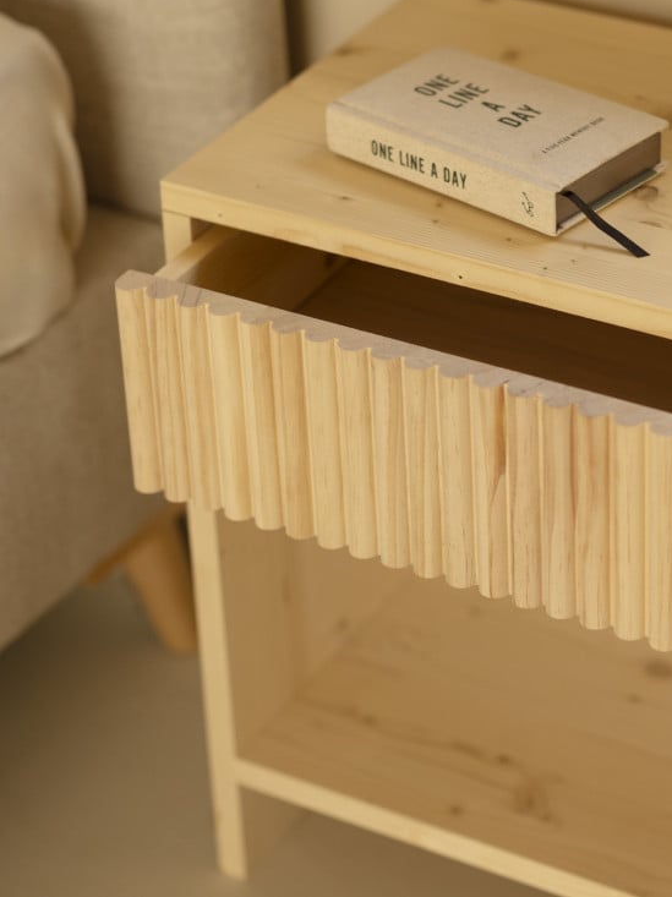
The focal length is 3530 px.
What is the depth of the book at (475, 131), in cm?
225.1
